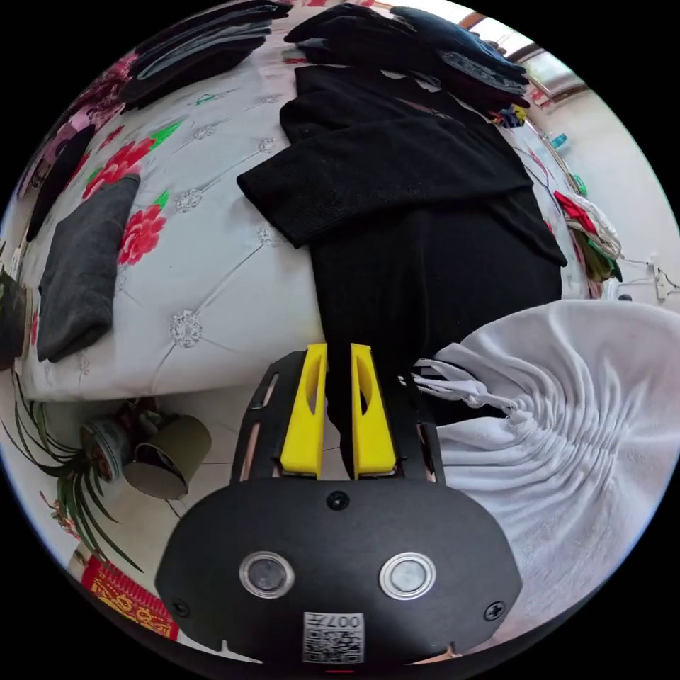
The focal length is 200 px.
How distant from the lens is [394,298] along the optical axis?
183 millimetres

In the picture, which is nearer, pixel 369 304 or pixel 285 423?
pixel 285 423

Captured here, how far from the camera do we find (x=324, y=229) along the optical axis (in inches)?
6.40

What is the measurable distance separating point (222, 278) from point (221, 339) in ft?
0.18

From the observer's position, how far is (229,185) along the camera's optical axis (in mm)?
154

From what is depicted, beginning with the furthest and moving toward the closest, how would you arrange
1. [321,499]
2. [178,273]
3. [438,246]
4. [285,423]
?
[438,246] → [178,273] → [285,423] → [321,499]

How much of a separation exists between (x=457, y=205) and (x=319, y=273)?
0.21m

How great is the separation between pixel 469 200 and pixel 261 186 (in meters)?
0.26

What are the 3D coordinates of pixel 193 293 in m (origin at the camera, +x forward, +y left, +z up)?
(0.149, 0.139, 0.047)

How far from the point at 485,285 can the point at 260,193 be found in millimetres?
281

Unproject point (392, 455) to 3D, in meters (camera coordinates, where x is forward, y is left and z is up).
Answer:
(0.064, -0.017, -0.040)

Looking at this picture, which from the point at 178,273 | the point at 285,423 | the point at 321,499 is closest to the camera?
the point at 321,499

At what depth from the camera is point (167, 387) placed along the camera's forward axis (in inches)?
6.35

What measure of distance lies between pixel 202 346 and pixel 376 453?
172 millimetres

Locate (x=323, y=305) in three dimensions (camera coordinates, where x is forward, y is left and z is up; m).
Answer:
(0.174, 0.018, 0.035)

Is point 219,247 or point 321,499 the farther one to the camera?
point 219,247

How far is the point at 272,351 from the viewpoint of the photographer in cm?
17.2

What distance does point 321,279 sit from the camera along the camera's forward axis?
0.17 meters

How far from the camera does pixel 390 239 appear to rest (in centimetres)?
18.3

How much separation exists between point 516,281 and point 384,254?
233 millimetres

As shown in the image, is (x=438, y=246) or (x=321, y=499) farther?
(x=438, y=246)

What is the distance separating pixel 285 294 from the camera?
168 millimetres

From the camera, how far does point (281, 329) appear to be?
0.17 metres
